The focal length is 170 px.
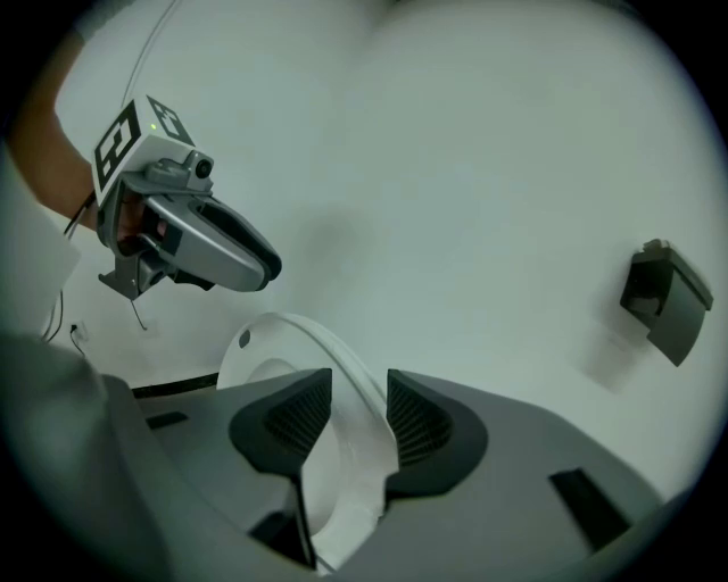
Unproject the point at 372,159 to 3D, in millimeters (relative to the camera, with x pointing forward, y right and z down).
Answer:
(347, 23, -301)

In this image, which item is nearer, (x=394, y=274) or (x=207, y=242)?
(x=207, y=242)

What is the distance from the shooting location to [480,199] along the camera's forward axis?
0.820 ft

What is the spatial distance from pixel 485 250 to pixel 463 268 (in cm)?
4.8

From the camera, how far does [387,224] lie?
0.323 m

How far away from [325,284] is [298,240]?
14.8cm

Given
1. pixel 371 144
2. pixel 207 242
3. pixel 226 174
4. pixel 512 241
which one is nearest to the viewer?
pixel 207 242

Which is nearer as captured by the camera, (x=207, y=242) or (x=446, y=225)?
(x=207, y=242)

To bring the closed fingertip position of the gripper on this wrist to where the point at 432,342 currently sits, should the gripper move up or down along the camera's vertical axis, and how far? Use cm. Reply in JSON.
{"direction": "down", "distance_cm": 4.0}

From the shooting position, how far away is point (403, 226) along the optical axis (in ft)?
1.014

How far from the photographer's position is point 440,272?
0.275 meters

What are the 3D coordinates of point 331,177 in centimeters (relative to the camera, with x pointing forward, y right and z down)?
(39.0, -7.9, -28.1)

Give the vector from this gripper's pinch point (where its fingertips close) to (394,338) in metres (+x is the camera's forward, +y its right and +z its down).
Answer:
(0.195, 0.064, 0.038)

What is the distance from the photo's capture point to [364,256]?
340 millimetres

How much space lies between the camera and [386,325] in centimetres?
31.0

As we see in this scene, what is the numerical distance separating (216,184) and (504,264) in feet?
2.718

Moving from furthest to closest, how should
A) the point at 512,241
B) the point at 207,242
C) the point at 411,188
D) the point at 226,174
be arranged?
the point at 226,174
the point at 411,188
the point at 512,241
the point at 207,242

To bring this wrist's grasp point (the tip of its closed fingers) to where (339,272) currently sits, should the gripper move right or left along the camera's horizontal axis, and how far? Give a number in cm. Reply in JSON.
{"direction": "left", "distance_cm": 4.3}

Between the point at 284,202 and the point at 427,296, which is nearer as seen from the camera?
the point at 427,296

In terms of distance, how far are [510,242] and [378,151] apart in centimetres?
34.3

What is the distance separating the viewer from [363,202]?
348 mm

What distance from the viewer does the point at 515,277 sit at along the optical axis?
21.9 centimetres

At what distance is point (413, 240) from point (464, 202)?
117mm

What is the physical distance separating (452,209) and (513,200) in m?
0.118

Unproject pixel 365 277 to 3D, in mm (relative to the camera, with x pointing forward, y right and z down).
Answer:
(336, 6, -20)

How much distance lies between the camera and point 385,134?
0.340 meters

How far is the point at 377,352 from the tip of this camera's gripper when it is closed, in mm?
221
